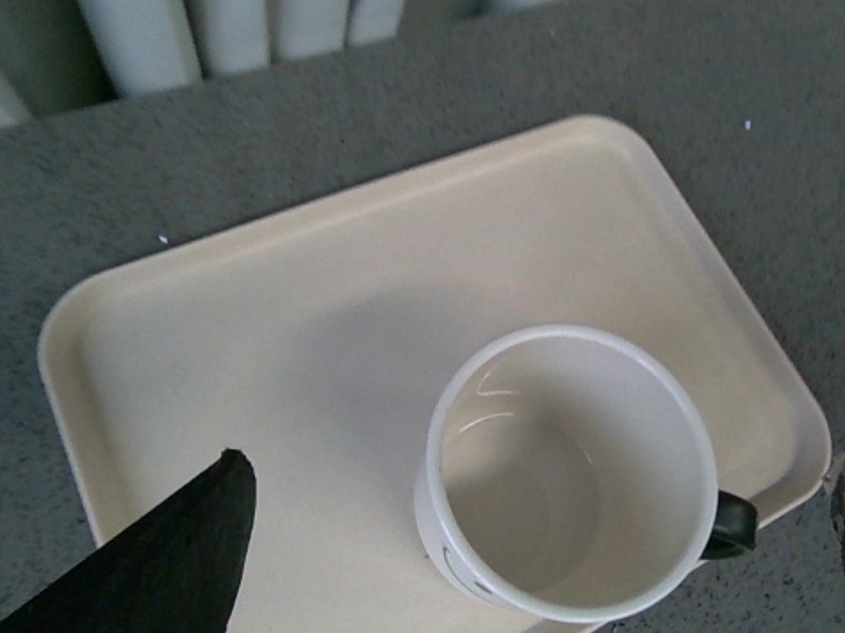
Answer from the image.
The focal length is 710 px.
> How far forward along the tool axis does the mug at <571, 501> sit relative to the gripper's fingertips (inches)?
5.8 in
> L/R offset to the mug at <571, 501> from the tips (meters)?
0.033 m right
